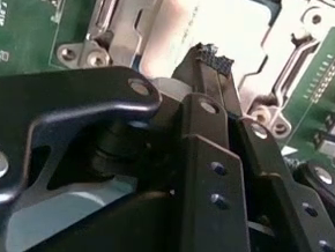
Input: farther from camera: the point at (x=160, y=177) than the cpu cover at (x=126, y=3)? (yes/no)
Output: No
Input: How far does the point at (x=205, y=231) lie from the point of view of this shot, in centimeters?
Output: It's roughly 7.5 cm from the lens.
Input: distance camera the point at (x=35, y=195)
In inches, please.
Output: Its depth is about 3.8 in.
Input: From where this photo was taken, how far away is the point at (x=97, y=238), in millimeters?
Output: It's about 74 mm away.
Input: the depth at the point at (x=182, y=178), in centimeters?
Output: 8.9 cm, roughly.
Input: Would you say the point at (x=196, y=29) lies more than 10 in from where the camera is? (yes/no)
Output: No
